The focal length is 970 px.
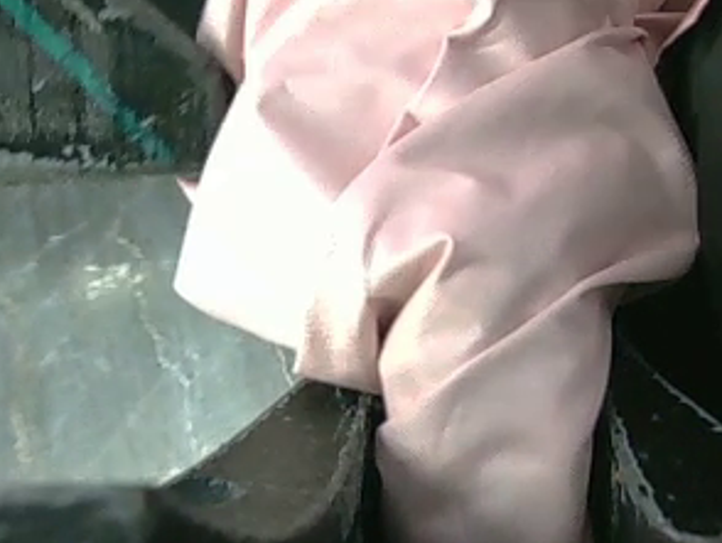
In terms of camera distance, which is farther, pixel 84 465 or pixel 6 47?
pixel 84 465

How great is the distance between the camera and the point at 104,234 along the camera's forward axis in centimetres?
24.7

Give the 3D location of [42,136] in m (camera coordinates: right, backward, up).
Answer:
(-0.033, -0.107, 0.015)

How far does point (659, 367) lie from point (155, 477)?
0.184 ft

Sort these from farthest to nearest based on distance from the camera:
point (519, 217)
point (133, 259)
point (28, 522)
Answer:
point (133, 259)
point (519, 217)
point (28, 522)

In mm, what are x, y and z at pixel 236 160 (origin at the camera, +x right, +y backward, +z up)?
(-12, -99, 11)

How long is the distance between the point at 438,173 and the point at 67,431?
0.185 m

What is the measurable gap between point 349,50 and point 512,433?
40mm

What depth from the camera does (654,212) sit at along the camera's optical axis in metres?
0.089

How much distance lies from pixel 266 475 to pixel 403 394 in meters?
0.014

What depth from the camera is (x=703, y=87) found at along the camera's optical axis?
88 millimetres

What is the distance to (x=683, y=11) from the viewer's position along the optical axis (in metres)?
0.094

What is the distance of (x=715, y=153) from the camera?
0.086 metres

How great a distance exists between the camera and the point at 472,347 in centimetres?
8.7

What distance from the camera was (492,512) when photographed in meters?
0.087

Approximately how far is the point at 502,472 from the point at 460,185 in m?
0.026

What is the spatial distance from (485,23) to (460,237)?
21 mm

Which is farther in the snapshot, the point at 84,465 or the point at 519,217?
the point at 84,465

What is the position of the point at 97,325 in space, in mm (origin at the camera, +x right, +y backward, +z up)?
(-62, -245, -12)

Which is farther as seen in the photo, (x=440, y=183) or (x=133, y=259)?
(x=133, y=259)

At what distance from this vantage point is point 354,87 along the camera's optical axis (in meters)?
0.094

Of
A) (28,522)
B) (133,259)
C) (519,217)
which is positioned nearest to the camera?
(28,522)

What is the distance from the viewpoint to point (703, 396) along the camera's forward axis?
0.100 metres
